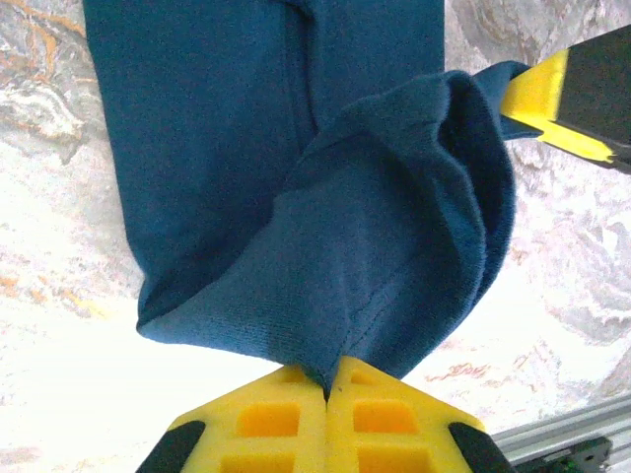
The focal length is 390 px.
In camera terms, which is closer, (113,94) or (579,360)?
(113,94)

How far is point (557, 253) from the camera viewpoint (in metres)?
0.37

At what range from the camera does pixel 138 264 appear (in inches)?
8.51

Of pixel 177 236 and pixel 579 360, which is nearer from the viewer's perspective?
pixel 177 236

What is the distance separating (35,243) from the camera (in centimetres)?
19.8

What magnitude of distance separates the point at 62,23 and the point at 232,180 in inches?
4.26

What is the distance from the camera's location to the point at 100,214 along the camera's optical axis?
20.7cm

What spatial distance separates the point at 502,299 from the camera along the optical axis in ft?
1.16

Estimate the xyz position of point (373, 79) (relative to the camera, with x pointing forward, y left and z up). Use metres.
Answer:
(0.246, -0.034, 0.101)

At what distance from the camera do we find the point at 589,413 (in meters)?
0.46

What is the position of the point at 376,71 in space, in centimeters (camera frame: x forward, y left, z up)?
(24.7, -3.6, 10.6)

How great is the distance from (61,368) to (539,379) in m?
0.43

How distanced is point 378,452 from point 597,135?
0.19 metres

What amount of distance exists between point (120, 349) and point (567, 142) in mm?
278

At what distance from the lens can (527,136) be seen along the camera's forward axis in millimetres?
226

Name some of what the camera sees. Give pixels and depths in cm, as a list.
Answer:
- blue t-shirt (227, 148): 21.6 cm

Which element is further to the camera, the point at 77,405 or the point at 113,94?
the point at 77,405

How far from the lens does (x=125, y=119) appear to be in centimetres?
19.6
